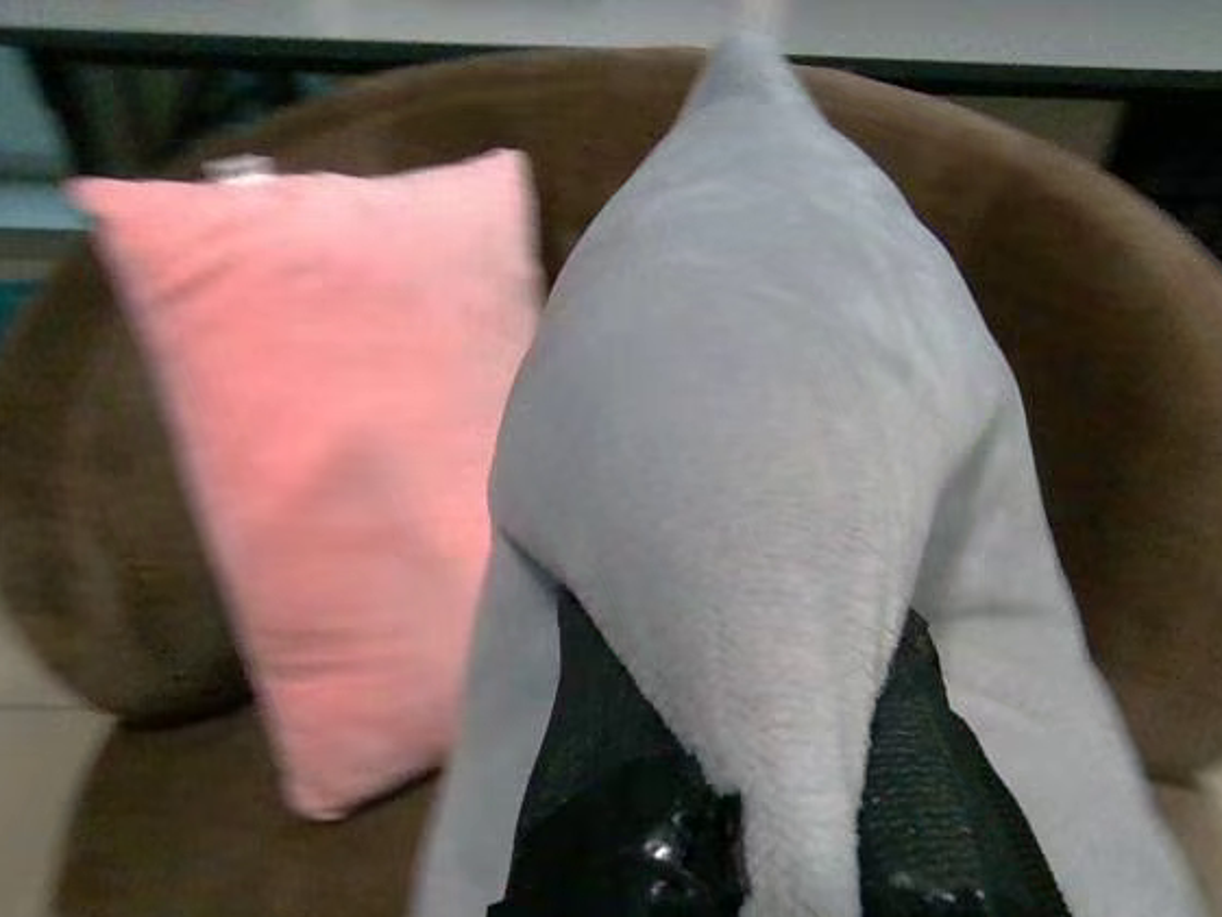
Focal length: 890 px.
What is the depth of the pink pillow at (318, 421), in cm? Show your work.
True span ≈ 37.3 cm
Edge pixels: (302, 175), (345, 810)
Span in pixels = √((345 - 302)² + (810 - 175)²) = 636 px
Depth = focal length × true span / span in pixels = 890 × 37.3 / 636 = 52.2 cm
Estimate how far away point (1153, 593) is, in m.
0.521
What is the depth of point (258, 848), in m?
0.527
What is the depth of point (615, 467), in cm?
7.4
